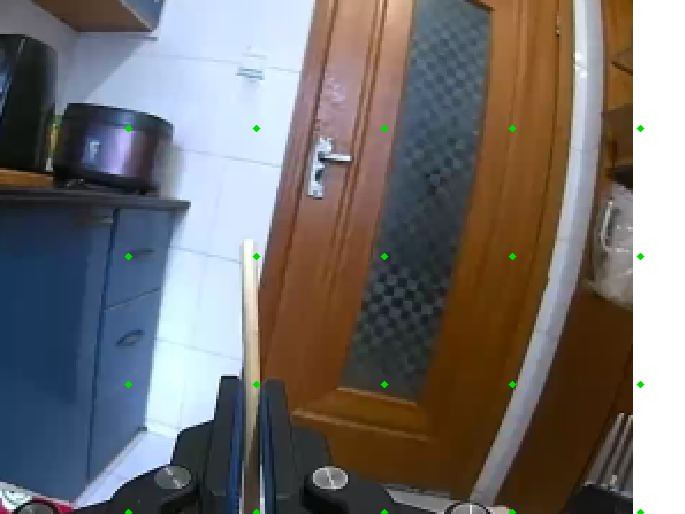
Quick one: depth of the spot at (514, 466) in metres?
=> 1.19 meters
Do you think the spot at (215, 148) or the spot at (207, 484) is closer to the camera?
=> the spot at (207, 484)
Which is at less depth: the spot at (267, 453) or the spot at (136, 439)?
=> the spot at (267, 453)
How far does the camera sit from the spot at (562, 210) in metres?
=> 1.26 meters
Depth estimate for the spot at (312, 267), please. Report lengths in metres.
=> 1.31 meters
